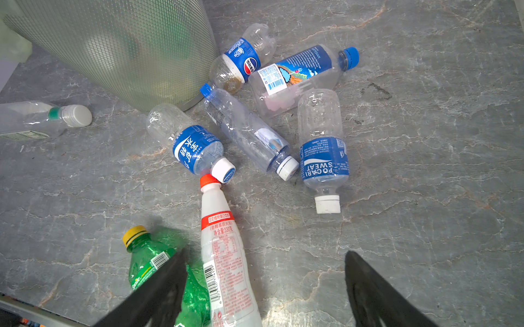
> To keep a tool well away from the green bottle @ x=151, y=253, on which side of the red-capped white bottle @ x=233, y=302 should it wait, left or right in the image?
right
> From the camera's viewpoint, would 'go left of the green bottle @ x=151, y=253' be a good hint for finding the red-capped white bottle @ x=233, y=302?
no
